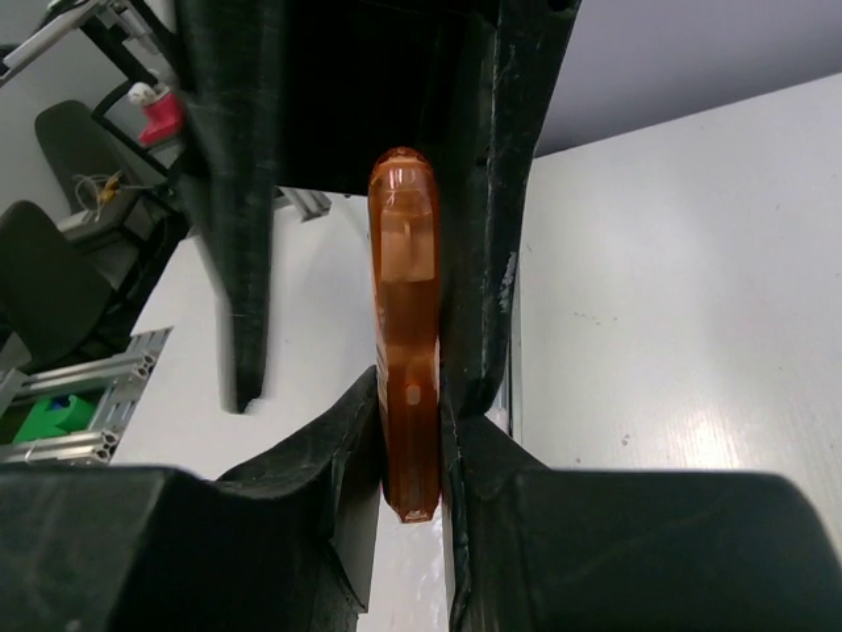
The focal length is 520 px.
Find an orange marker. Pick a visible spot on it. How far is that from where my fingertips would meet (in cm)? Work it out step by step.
Where the fingertips would meet: at (412, 378), depth ≈ 14.9 cm
Orange marker: at (405, 291), depth ≈ 10.6 cm
Forward = object depth − fingertip depth = 10.6 − 14.9 = -4.3 cm
Right of the fingertips ≈ 0.0 cm
Down from the fingertips ≈ -2.3 cm
Straight-line distance = √(forward² + right² + down²) = √((-4.3)² + 0.0² + (-2.3)²) = 4.9 cm
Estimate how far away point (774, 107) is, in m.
0.550
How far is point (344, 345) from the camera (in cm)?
59.4
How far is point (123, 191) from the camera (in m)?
2.371
